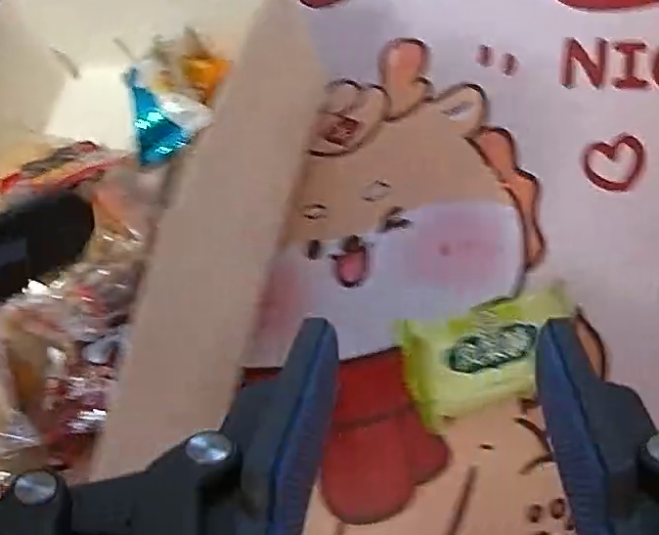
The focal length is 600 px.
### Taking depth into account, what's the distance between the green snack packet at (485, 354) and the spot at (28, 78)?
Roughly 35.0cm.

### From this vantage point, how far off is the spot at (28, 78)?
Around 37.0cm.

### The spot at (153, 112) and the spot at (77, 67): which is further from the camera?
The spot at (77, 67), I'd say.

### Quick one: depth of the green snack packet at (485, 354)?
22.0cm or so.

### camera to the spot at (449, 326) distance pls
23.0cm.

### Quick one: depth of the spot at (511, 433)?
Its depth is about 22.2cm.

